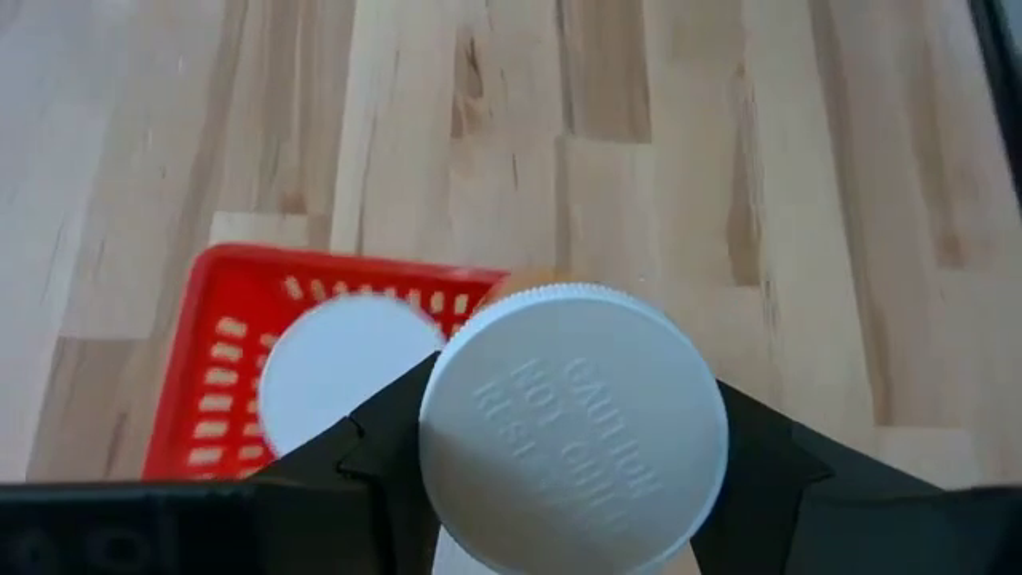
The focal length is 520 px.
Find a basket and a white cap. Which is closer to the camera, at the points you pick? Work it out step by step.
Basket: pixel (257, 285), depth ~ 13.6 cm
White cap: pixel (572, 420), depth ~ 7.5 cm
Comparison: 7.5 < 13.6
Closer: white cap
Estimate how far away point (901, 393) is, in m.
0.21
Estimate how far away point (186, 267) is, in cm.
18.8
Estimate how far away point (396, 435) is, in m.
0.07
